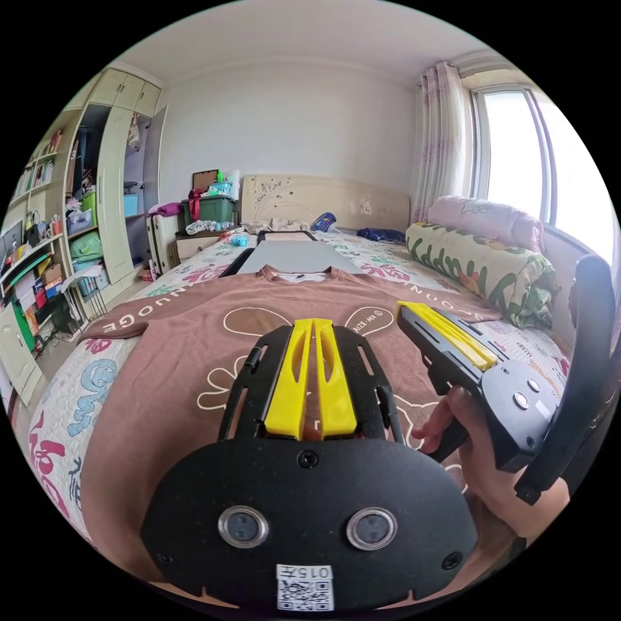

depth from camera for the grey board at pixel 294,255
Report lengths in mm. About 928 mm
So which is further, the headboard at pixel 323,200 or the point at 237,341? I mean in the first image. The headboard at pixel 323,200
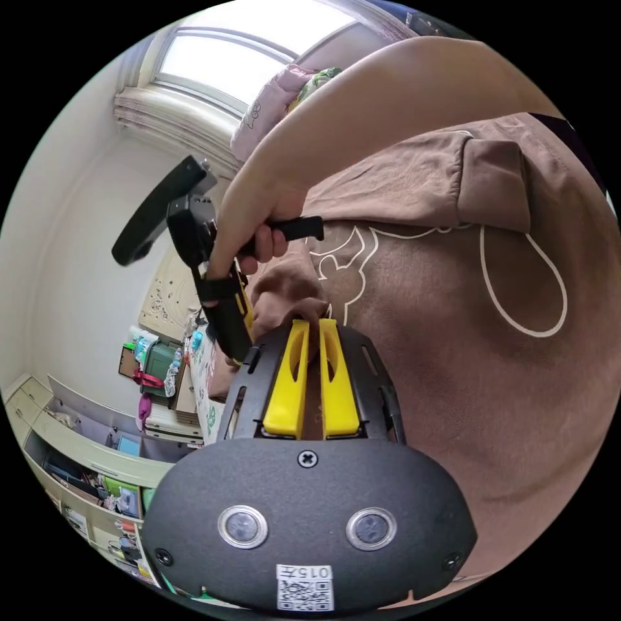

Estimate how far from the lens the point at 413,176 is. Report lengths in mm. About 188 mm
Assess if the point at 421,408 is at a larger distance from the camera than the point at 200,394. No
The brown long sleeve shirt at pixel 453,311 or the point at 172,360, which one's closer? The brown long sleeve shirt at pixel 453,311
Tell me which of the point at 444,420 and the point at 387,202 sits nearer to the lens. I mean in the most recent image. The point at 444,420
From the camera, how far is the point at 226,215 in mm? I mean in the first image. About 1848 mm
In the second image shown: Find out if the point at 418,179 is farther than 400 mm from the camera No
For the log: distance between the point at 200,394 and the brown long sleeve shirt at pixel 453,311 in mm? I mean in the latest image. About 984 mm
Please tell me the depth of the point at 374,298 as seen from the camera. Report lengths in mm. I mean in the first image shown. About 519 mm
